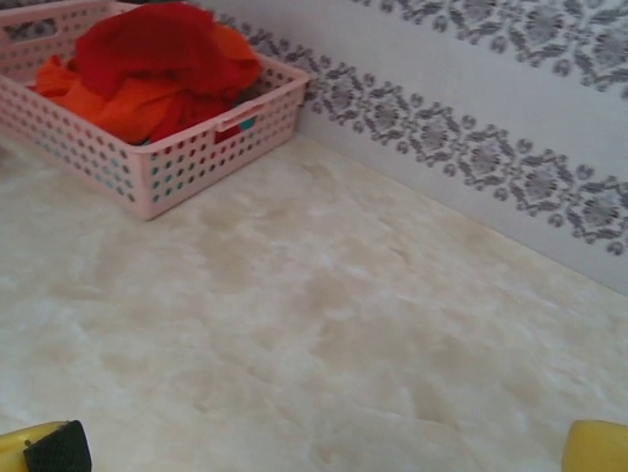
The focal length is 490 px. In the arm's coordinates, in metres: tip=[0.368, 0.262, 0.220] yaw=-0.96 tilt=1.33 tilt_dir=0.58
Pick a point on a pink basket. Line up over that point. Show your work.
Pink basket: at (165, 160)
Going straight down, the gripper lands: below the picture
Error right in the picture ≈ -0.119 m
Error up in the picture ≈ 0.327 m
Picture right, in the arm's axes = (cos(yaw), sin(yaw)) = (cos(-0.96), sin(-0.96)) = (0.574, -0.819)
Picture up, in the arm's axes = (-sin(yaw), cos(yaw)) = (0.819, 0.574)
Move = error right × picture right + error up × picture up = -0.119 × (0.574, -0.819) + 0.327 × (0.819, 0.574) = (0.200, 0.285) m
Goal = tip + move = (0.368, 0.262) + (0.200, 0.285) = (0.568, 0.547) m
Distance to move = √(0.200² + 0.285²) = 0.348 m
Lined up already (within 0.02 m)? 0.348 ≥ 0.02, so no
